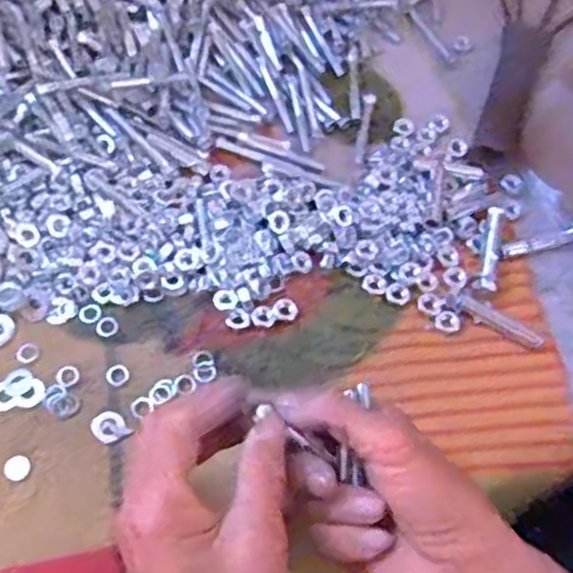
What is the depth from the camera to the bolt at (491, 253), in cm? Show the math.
Edge pixels: (497, 206), (484, 289)
Actual size across the line of sight ≈ 5.0 cm
Apparent size = √((497 - 484)² + (289 - 206)²) = 84 px
Focal length ≈ 750 px
Depth = focal length · actual size / apparent size = 750 · 5.0 / 84 = 44.6 cm
